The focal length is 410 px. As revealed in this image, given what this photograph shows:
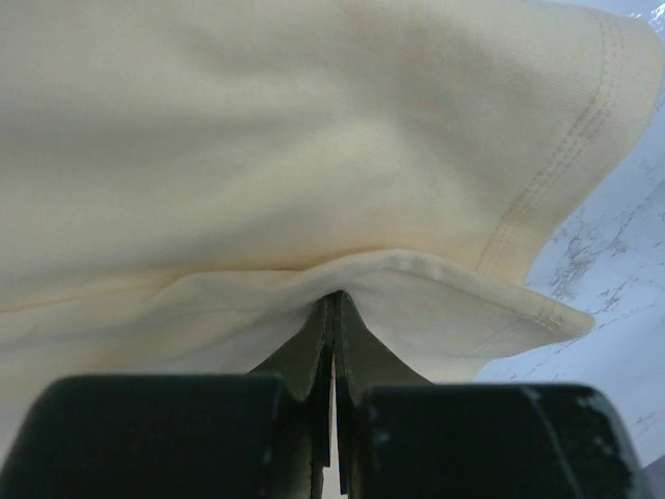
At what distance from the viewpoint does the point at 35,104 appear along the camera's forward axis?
0.097 meters

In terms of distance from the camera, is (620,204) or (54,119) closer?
(54,119)

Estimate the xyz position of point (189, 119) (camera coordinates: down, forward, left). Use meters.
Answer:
(-0.036, 0.110, 0.040)

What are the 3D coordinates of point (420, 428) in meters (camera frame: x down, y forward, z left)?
(0.014, 0.031, -0.006)

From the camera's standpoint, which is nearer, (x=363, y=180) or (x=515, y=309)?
(x=363, y=180)

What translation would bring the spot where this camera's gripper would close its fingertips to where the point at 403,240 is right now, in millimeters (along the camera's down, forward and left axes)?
(-22, 1, -26)

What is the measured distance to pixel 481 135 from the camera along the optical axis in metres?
0.135

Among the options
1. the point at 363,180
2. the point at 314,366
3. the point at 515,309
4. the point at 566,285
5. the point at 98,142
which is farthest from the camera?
the point at 566,285

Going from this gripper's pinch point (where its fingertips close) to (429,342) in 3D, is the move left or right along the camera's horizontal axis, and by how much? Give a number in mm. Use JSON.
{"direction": "right", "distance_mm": 40}

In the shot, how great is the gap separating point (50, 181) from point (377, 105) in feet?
0.311

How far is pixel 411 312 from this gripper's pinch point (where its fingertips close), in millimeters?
32

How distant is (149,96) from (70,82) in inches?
0.68

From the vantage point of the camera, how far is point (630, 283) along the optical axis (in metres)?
0.211

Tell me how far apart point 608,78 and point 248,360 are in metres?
0.158

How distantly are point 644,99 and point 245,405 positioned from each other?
16.2 cm

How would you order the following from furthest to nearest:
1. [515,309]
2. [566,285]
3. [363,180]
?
[566,285] > [515,309] > [363,180]

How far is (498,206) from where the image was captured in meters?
0.152

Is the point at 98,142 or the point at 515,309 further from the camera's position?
the point at 515,309

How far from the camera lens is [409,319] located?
0.161 meters

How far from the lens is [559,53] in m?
0.124

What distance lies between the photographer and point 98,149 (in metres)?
0.108

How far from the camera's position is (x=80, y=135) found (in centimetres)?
10.4

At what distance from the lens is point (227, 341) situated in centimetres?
14.8

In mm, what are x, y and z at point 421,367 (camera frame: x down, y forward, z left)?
(54, 189, -39)

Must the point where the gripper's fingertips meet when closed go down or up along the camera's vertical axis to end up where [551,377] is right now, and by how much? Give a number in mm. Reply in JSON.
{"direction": "down", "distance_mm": 56}

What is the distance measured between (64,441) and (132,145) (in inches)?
3.78

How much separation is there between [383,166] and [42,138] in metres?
0.095
